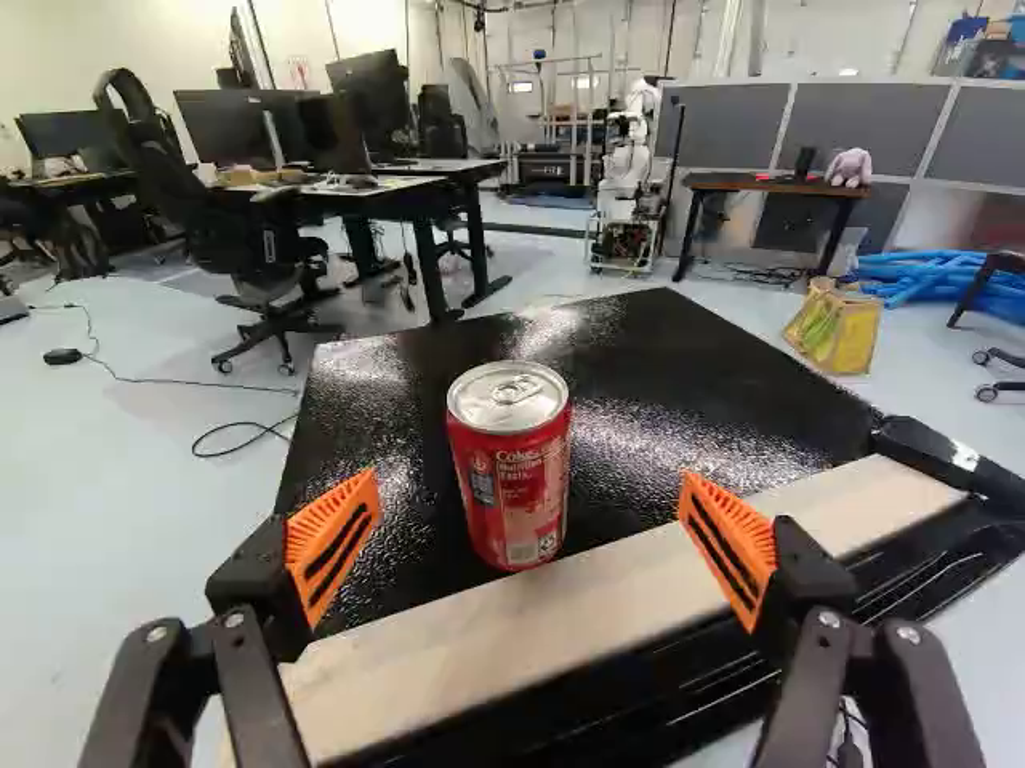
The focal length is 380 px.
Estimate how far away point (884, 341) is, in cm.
202.3
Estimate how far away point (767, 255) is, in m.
2.967
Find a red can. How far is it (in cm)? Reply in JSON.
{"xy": [513, 488], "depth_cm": 16.9}
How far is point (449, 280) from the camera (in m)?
2.890
